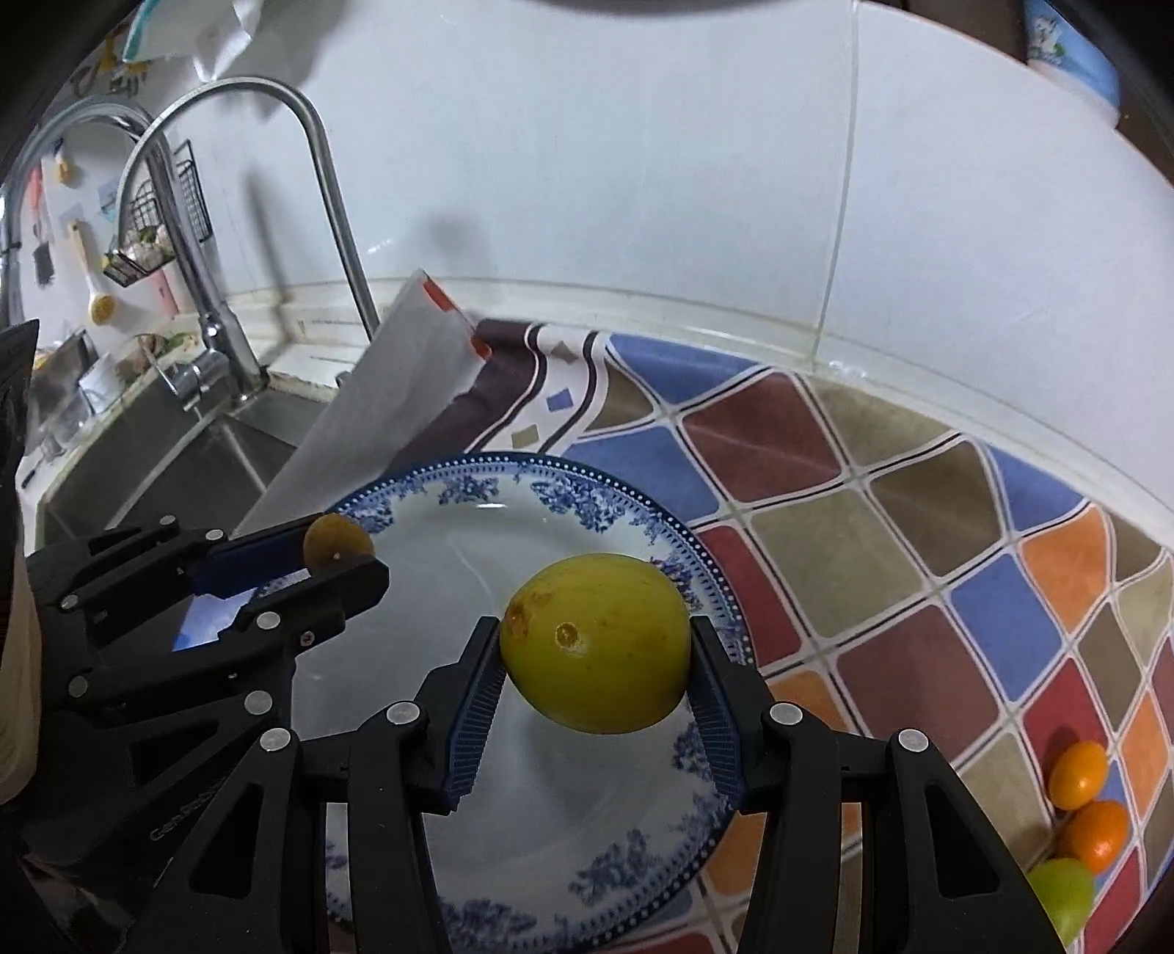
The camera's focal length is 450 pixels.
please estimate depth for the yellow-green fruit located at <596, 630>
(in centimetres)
9.8 cm.

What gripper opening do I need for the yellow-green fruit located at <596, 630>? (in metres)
0.046 m.

